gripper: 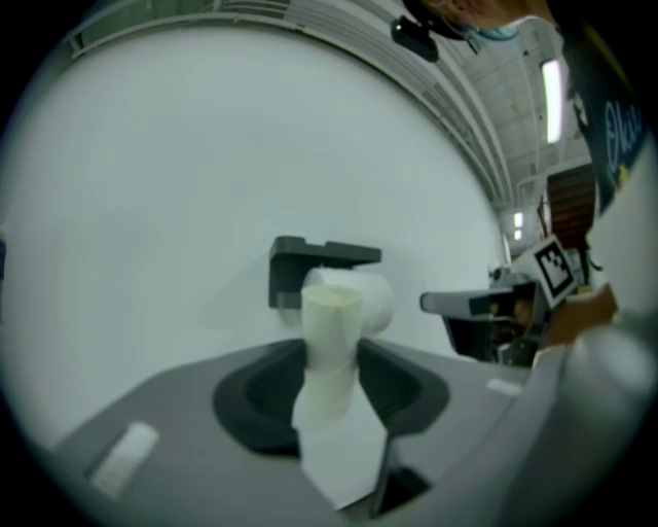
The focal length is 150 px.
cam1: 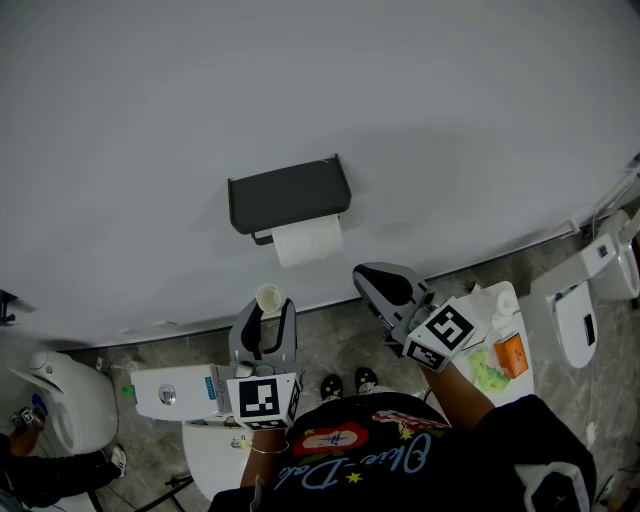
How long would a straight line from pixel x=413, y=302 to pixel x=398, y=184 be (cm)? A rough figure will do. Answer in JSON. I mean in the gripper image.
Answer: {"result_cm": 35}
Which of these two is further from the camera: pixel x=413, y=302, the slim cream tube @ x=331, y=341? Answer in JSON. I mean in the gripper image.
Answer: {"result": "pixel x=413, y=302"}
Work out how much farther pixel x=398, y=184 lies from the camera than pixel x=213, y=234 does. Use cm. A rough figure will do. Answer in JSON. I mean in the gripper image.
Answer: {"result_cm": 22}
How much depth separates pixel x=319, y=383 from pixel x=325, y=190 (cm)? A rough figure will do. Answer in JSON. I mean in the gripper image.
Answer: {"result_cm": 22}
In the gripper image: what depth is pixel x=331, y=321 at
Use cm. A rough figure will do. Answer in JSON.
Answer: {"result_cm": 8}
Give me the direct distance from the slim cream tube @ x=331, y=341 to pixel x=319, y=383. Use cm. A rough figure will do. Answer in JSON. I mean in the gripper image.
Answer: {"result_cm": 4}
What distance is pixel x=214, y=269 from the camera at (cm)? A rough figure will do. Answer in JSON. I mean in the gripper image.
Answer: {"result_cm": 21}
